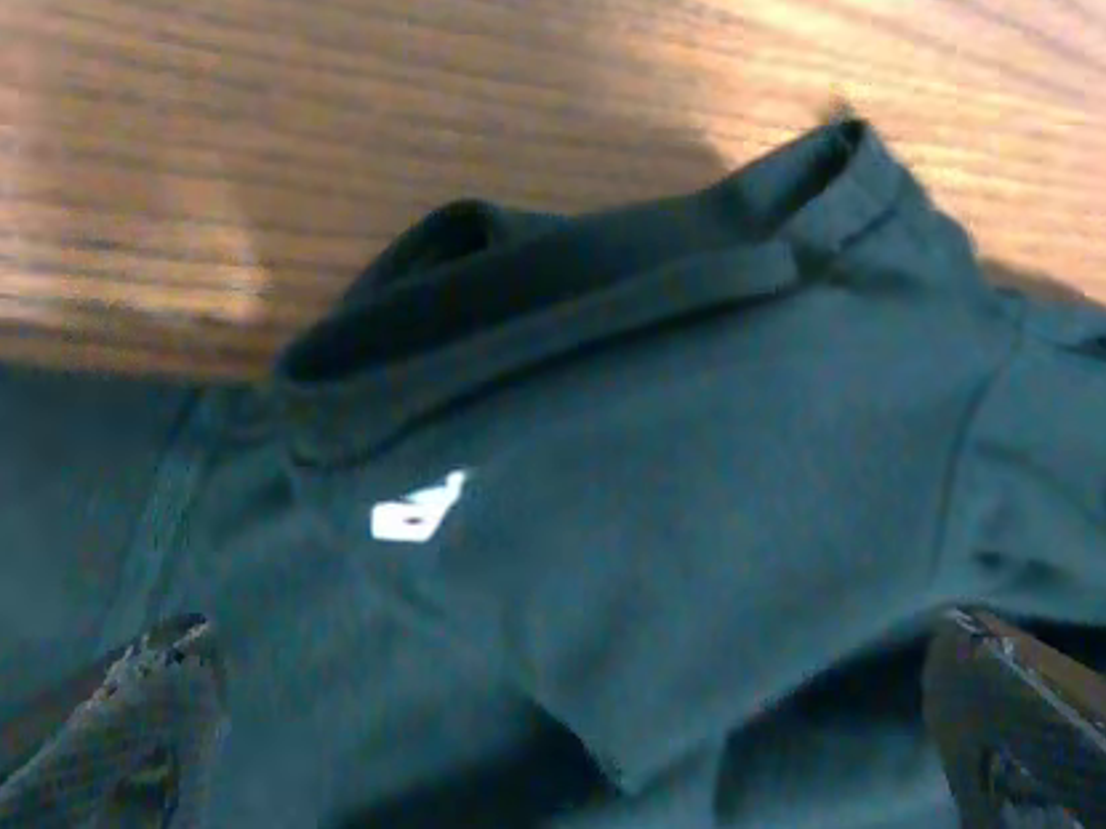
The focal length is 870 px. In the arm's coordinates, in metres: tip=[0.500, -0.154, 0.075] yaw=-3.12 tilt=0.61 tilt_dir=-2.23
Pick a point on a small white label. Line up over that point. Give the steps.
Small white label: at (419, 510)
Going straight down, the gripper lands at: (423, 538)
Offset right in the image ≈ -0.001 m
Offset up in the image ≈ 0.005 m
Image right, in the arm's axes = (cos(yaw), sin(yaw)) = (cos(-3.12), sin(-3.12)) = (-1.000, -0.022)
Image up, in the arm's axes = (-sin(yaw), cos(yaw)) = (0.022, -1.000)
Move = offset right × image right + offset up × image up = -0.001 × (-1.000, -0.022) + 0.005 × (0.022, -1.000) = (0.001, -0.005) m
Target = tip + move = (0.500, -0.154) + (0.001, -0.005) = (0.501, -0.159) m
Distance to move = √(0.001² + (-0.005)²) = 0.005 m
Lined up already (within 0.02 m)? 0.005 < 0.02, so yes
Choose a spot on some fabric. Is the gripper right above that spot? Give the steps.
Fabric: at (574, 643)
Going straight down, the gripper lands at: (423, 538)
Offset right in the image ≈ 0.029 m
Offset up in the image ≈ -0.022 m
Image right, in the arm's axes = (cos(yaw), sin(yaw)) = (cos(-3.12), sin(-3.12)) = (-1.000, -0.022)
Image up, in the arm's axes = (-sin(yaw), cos(yaw)) = (0.022, -1.000)
Move = offset right × image right + offset up × image up = 0.029 × (-1.000, -0.022) + (-0.022) × (0.022, -1.000) = (-0.029, 0.021) m
Target = tip + move = (0.500, -0.154) + (-0.029, 0.021) = (0.471, -0.133) m
Distance to move = √((-0.029)² + 0.021²) = 0.036 m
Lined up (within 0.02 m)? 0.036 ≥ 0.02, so no
